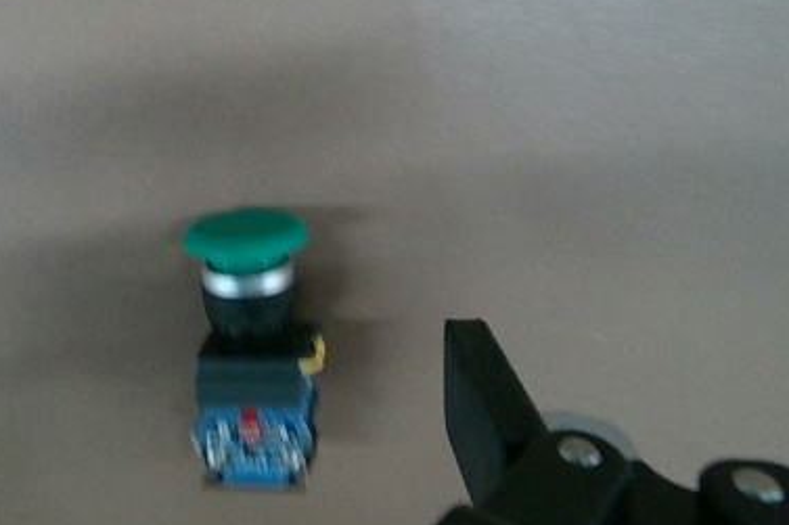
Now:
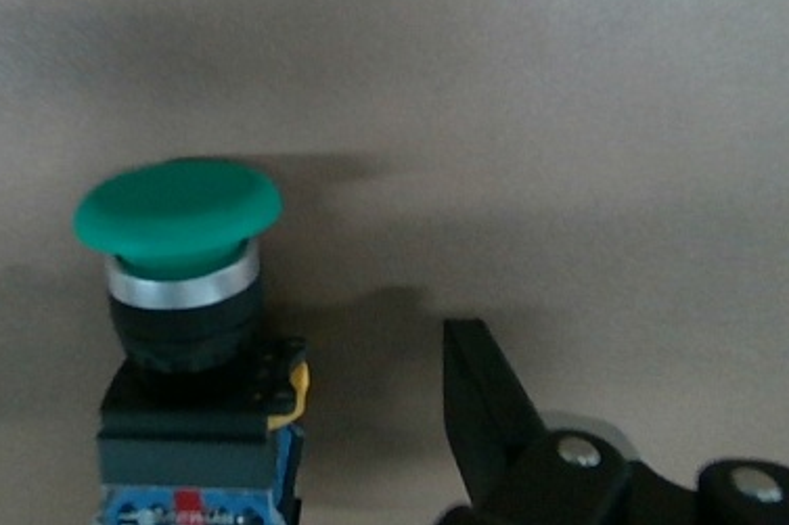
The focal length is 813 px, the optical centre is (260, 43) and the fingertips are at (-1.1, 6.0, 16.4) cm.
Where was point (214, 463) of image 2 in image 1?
[271, 392]
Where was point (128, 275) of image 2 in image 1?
[214, 275]
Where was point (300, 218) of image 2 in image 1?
[320, 244]
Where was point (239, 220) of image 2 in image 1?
[282, 244]
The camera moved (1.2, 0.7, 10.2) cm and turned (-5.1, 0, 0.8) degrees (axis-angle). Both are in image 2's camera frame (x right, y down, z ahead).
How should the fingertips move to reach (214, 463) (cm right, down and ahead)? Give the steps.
Same point in image 1: (271, 392)
Lens distortion: small
Without the rotation = (271, 392) rotated by (5.1, 0, -0.8) degrees = (275, 309)
Shift in y = 309 - 463 = -154 px
Pixels from centre = 309 - 43 = 266 px
Depth = (focal length × move down - pixels from centre × move ahead) / shift = (813 × 0.7 - 266 × 10.2) / (-154) = (569.1 - 2713.2) / (-154) = -2144.1 / (-154) = 13.9 cm
Right of the camera = (x - centre x) × depth / focal length = (214 - 260) × 13.9 / 813 = -0.8 cm
Down from the camera = (y - centre y) × depth / focal length = (463 - 43) × 13.9 / 813 = 7.2 cm
From the fingertips = (right, down, depth) - fingertips = (-0.8, 7.2, 13.9) - (-1.1, 6.0, 16.4) = (0.3, 1.2, -2.5) cm
Between the fingers? maybe
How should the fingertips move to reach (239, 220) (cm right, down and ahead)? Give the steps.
Same point in image 1: (282, 244)
Lens distortion: small
Without the rotation = (282, 244) rotated by (5.1, 0, -0.8) degrees = (284, 168)
Shift in y = 168 - 220 = -52 px
Pixels from centre = 168 - 43 = 125 px
Depth = (focal length × move down - pixels from centre × move ahead) / shift = (813 × 0.7 - 125 × 10.2) / (-52) = (569.1 - 1275) / (-52) = -705.9 / (-52) = 13.6 cm
Right of the camera = (x - centre x) × depth / focal length = (239 - 260) × 13.6 / 813 = -0.4 cm
Down from the camera = (y - centre y) × depth / focal length = (220 - 43) × 13.6 / 813 = 3.0 cm
From the fingertips = (right, down, depth) - fingertips = (-0.4, 3.0, 13.6) - (-1.1, 6.0, 16.4) = (0.7, -3.0, -2.8) cm
Between the fingers? no
